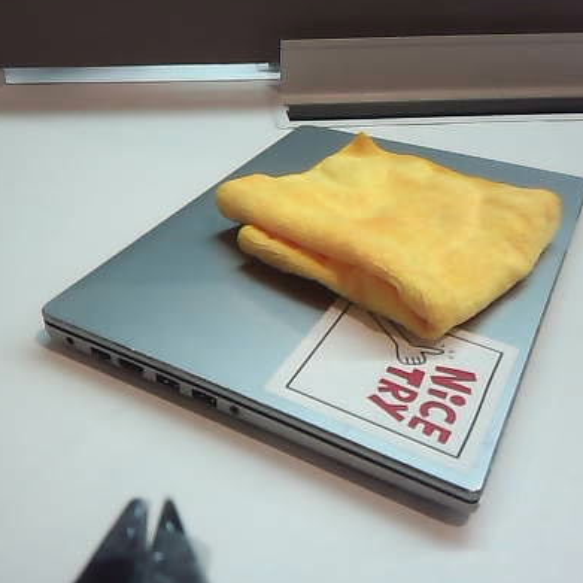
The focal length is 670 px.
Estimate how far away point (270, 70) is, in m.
0.80
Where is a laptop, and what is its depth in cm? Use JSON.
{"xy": [246, 339], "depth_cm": 33.4}
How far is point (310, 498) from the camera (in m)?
0.28
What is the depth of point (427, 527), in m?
0.27
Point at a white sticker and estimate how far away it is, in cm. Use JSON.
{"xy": [419, 394], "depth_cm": 30.0}
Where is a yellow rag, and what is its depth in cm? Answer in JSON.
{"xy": [416, 239], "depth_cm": 37.4}
